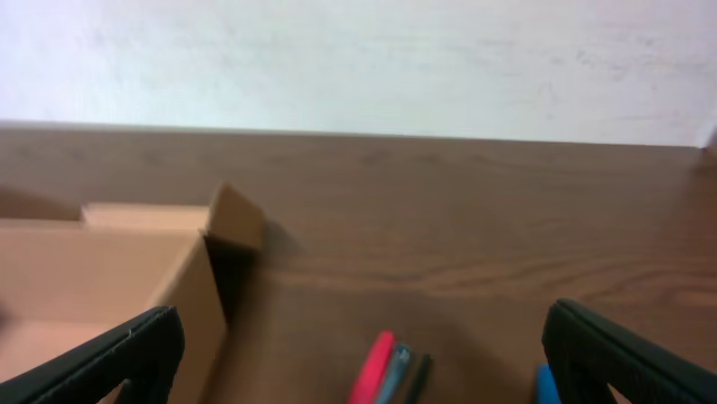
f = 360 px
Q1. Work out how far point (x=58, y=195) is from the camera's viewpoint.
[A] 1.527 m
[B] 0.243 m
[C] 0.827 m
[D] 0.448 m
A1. [D] 0.448 m

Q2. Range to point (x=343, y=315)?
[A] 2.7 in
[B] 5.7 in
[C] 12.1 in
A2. [C] 12.1 in

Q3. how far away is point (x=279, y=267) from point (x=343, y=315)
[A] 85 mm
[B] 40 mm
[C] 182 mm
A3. [A] 85 mm

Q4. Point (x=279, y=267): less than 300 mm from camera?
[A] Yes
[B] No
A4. [B] No

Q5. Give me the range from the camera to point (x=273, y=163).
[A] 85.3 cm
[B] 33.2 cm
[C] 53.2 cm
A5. [C] 53.2 cm

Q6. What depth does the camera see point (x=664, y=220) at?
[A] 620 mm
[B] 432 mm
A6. [B] 432 mm

